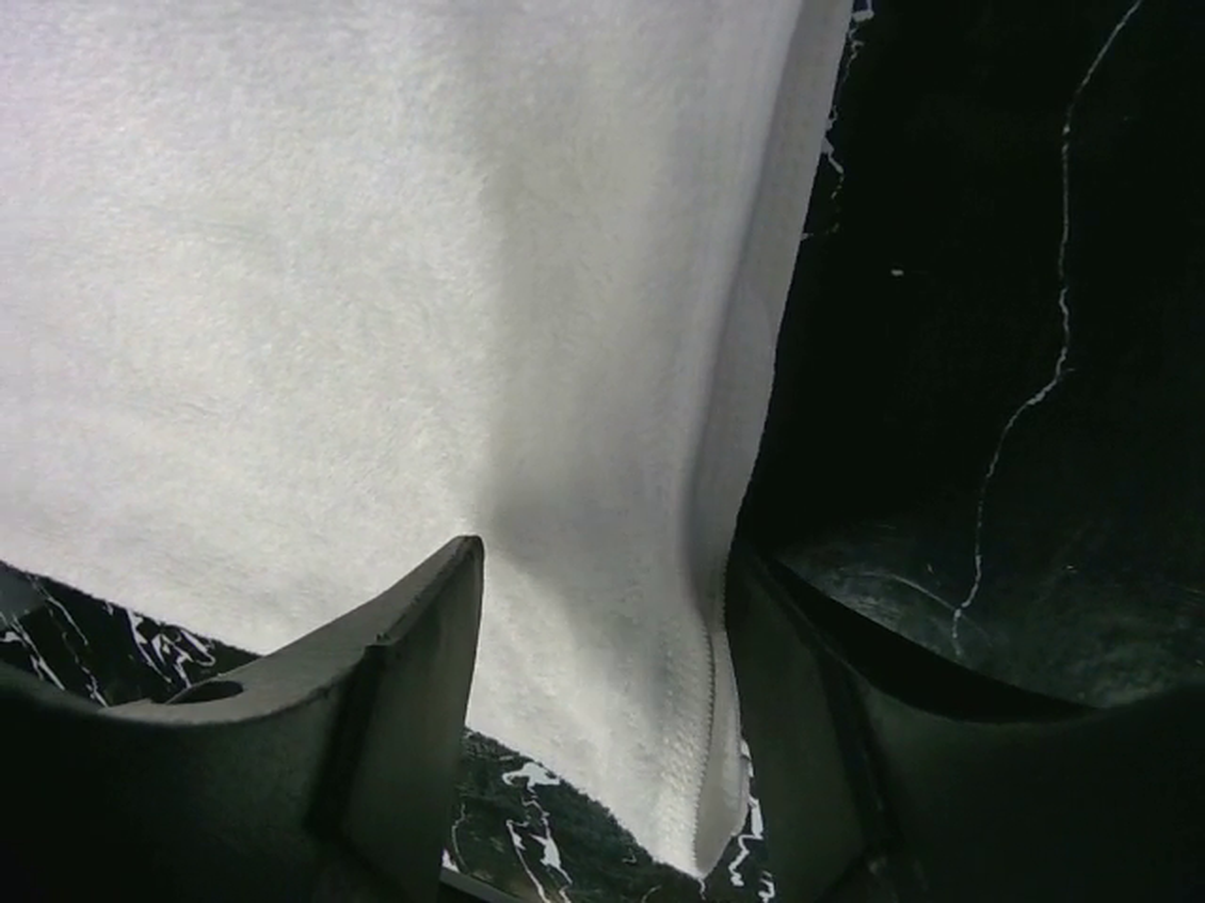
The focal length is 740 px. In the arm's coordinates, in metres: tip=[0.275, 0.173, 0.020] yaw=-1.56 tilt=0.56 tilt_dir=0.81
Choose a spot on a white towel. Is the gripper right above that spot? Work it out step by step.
White towel: at (379, 283)
Spot straight below the gripper: (601, 555)
Error right in the picture ≈ -0.048 m
Error up in the picture ≈ 0.051 m
Picture right, in the arm's axes = (cos(yaw), sin(yaw)) = (cos(-1.56), sin(-1.56)) = (0.011, -1.000)
Picture up, in the arm's axes = (-sin(yaw), cos(yaw)) = (1.000, 0.011)
Move = error right × picture right + error up × picture up = -0.048 × (0.011, -1.000) + 0.051 × (1.000, 0.011) = (0.050, 0.049) m
New position = tip + move = (0.275, 0.173) + (0.050, 0.049) = (0.325, 0.222) m
Distance to move = √(0.050² + 0.049²) = 0.070 m
Lined up (within 0.02 m)? 0.070 ≥ 0.02, so no
